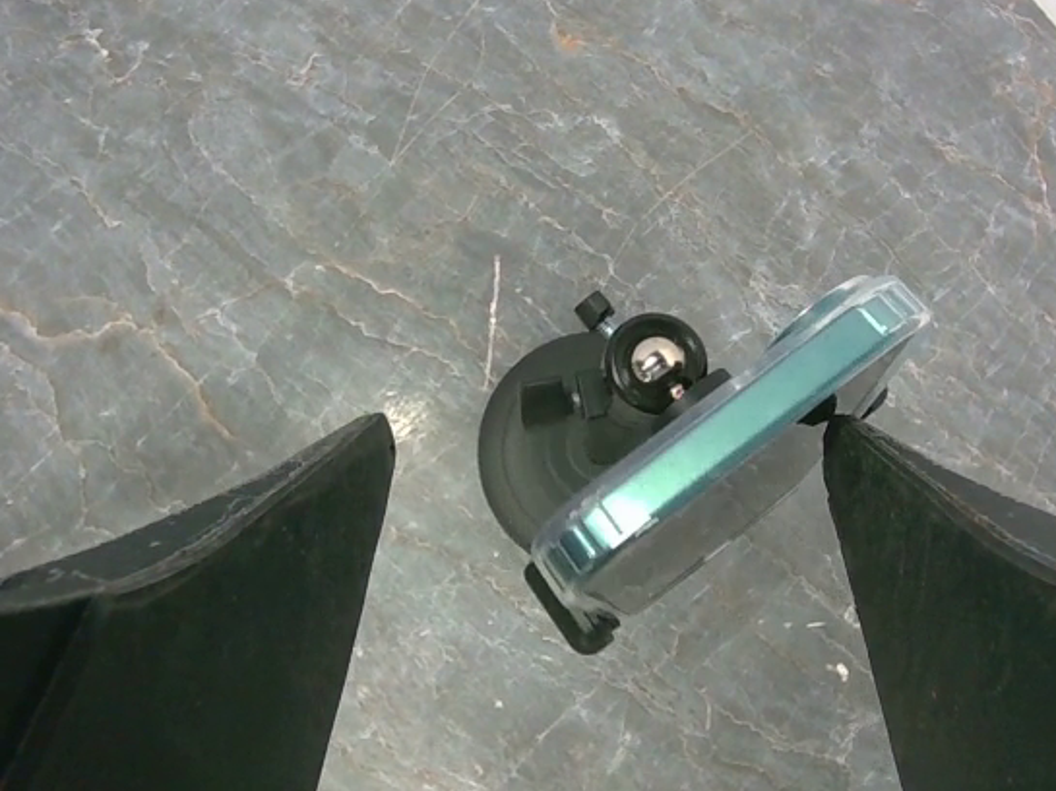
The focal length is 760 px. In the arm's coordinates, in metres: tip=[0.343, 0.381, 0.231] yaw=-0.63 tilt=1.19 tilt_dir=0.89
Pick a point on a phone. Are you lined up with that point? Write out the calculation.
Phone: at (704, 479)
Spot straight below the gripper: (558, 518)
Error right in the picture ≈ 0.019 m
Error up in the picture ≈ -0.008 m (measured in the arm's xy plane; from this camera angle, the point appears above the landing spot)
Picture right, in the arm's axes = (cos(yaw), sin(yaw)) = (cos(-0.63), sin(-0.63)) = (0.808, -0.589)
Picture up, in the arm's axes = (-sin(yaw), cos(yaw)) = (0.589, 0.808)
Move = error right × picture right + error up × picture up = 0.019 × (0.808, -0.589) + (-0.008) × (0.589, 0.808) = (0.011, -0.018) m
New position = tip + move = (0.343, 0.381) + (0.011, -0.018) = (0.354, 0.363) m
Length of the move = √(0.011² + (-0.018)²) = 0.021 m
Lined up (within 0.02 m)? 0.021 ≥ 0.02, so no
